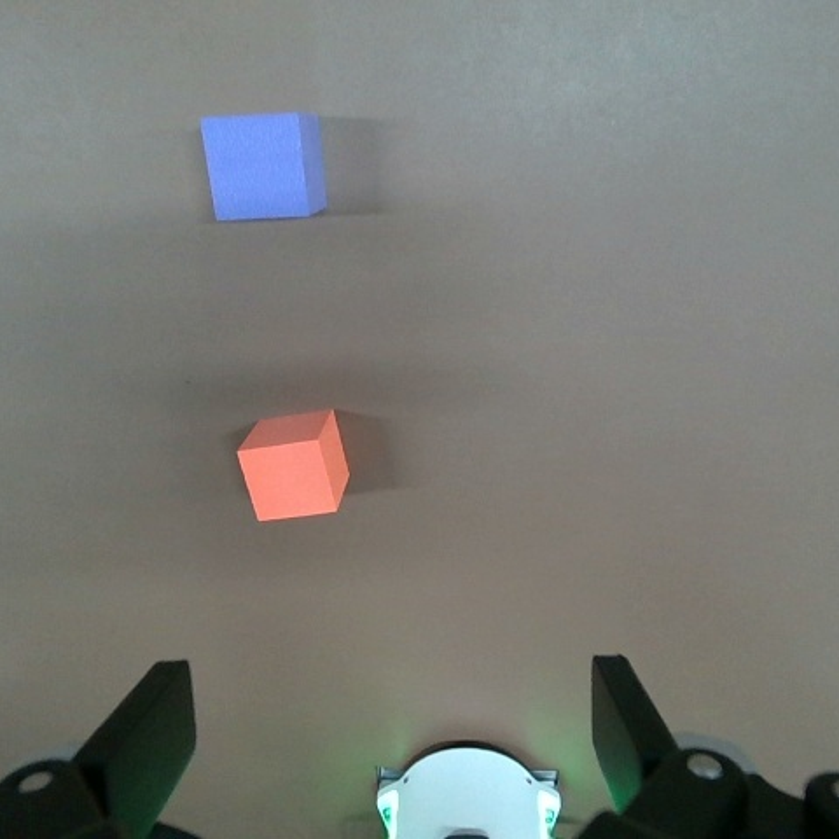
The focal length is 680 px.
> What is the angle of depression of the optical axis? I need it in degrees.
67 degrees
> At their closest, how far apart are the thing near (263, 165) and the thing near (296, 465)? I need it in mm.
152 millimeters
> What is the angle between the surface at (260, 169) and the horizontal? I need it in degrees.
1 degree
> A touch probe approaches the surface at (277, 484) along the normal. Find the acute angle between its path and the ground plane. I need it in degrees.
90 degrees
